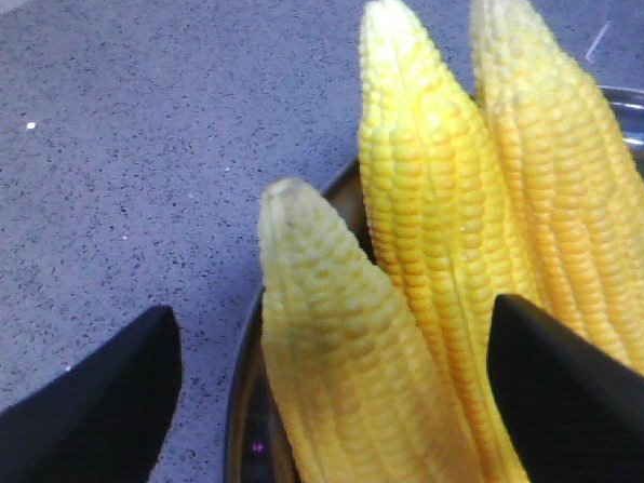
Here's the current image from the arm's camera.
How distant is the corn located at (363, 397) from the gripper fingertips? ~1.8 centimeters
